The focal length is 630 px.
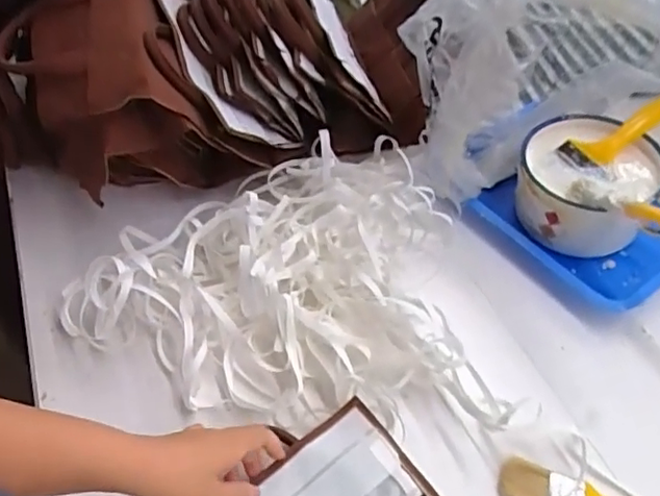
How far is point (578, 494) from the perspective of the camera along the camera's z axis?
52.4 cm

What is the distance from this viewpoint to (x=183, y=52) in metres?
0.741

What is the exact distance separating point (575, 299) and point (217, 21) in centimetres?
49.9

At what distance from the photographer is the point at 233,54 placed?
0.733m

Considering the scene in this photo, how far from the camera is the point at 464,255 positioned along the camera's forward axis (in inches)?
27.00

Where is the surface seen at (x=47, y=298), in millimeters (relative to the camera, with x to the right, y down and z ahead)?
(-310, 55, 690)

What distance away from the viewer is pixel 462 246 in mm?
693

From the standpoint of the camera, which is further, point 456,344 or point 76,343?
point 76,343

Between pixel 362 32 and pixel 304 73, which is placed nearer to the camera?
pixel 304 73

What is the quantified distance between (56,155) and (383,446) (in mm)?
493

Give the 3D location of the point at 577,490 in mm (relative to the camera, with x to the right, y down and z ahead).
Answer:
(208, 204, 526)

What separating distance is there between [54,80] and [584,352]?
60.7 cm

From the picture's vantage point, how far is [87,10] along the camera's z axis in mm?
710

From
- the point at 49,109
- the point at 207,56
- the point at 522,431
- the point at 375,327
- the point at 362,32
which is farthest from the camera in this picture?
the point at 362,32

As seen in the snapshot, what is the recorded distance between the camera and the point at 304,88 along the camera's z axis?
71.2 centimetres

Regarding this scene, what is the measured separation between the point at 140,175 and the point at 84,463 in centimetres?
45.3

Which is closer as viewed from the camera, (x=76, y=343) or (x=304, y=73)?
(x=76, y=343)

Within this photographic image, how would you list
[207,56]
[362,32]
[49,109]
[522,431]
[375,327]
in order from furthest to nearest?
[362,32] > [207,56] > [49,109] > [375,327] > [522,431]

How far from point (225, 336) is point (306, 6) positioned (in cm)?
39.3

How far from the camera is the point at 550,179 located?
65.3 centimetres

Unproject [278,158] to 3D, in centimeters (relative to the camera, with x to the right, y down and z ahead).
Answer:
(-5.9, -10.3, 72.3)

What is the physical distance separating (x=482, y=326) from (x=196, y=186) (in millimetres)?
374

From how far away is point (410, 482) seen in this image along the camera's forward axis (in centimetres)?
52.4
